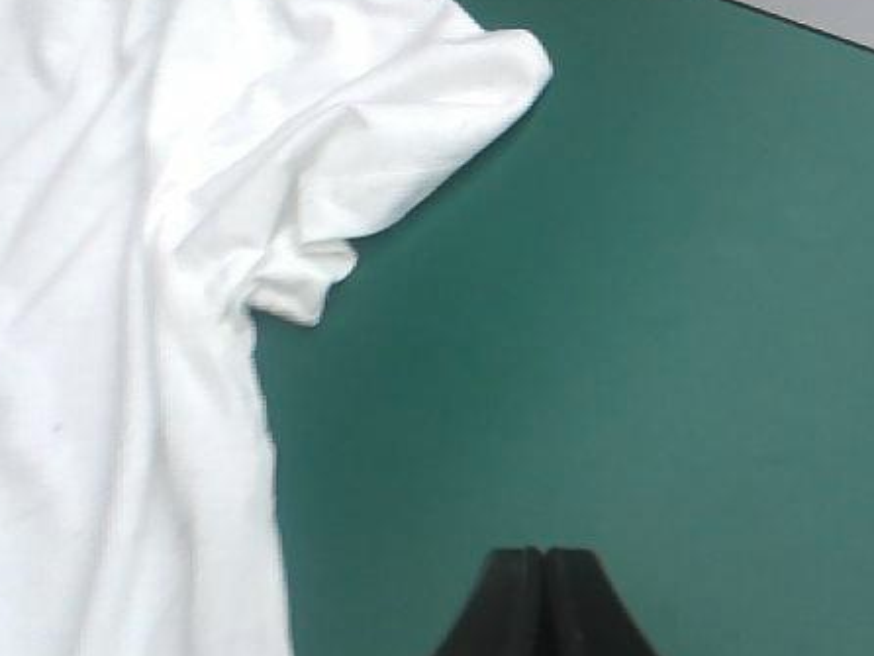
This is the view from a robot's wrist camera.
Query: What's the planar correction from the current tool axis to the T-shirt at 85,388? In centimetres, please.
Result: Left: 16.7 cm, then down: 6.3 cm.
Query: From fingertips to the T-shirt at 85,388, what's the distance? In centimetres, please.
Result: About 29.2 cm.
